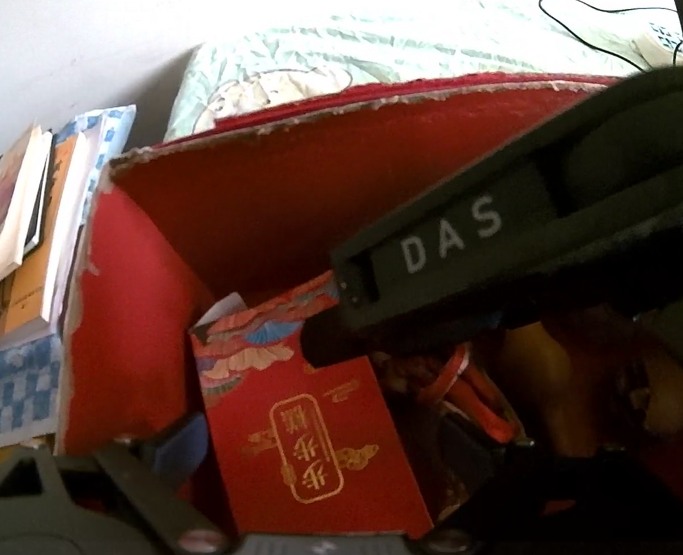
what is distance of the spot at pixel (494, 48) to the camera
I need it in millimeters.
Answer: 378 mm
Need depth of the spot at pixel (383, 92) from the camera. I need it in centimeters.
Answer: 15.0 cm
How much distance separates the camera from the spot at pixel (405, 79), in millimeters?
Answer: 359 mm
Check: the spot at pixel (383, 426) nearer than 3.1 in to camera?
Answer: no
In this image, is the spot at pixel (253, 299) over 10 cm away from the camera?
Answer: yes
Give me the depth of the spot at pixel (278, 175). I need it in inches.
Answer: 6.9 in
